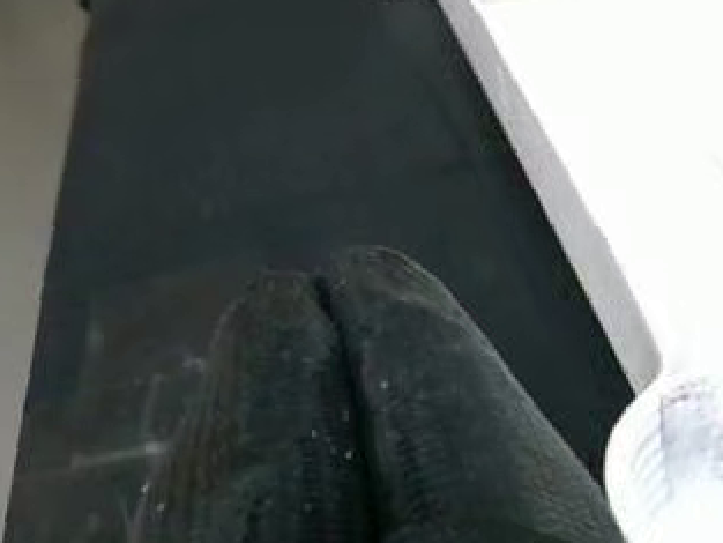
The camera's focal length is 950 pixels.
line length the point at (72,340) to the point at (239,262) (cm) ... 5.6
the point at (352,523) depth estimate (cm) ... 6.5
further back: the point at (72,340) or the point at (661,3) ... point at (661,3)
range delta the point at (160,248) minus the point at (280,303) (cm) ... 22.6
real distance the point at (160,248) to the point at (306,419) (cm) ... 24.9
farther from camera (the point at (306,419) vs the point at (239,262)) ... point at (239,262)
